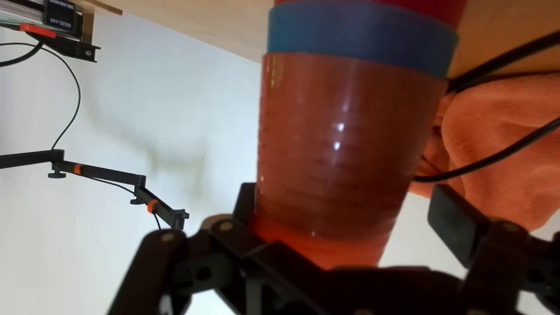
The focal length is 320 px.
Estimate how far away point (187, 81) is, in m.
0.811
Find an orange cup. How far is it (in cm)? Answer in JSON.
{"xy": [348, 108], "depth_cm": 10.4}
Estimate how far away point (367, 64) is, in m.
0.099
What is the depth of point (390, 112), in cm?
10.5
